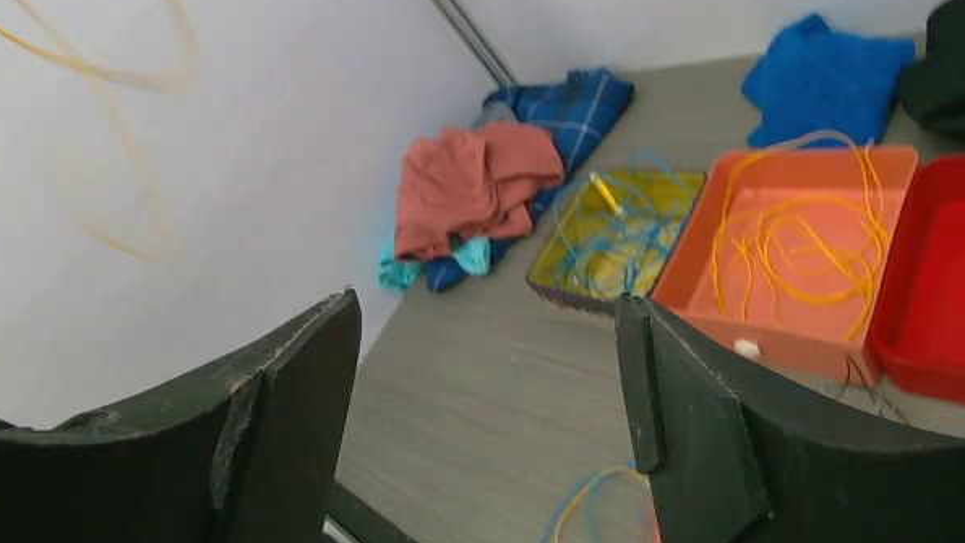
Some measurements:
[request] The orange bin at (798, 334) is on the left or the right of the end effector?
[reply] I'd say right.
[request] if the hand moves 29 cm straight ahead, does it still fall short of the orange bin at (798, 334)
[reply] No
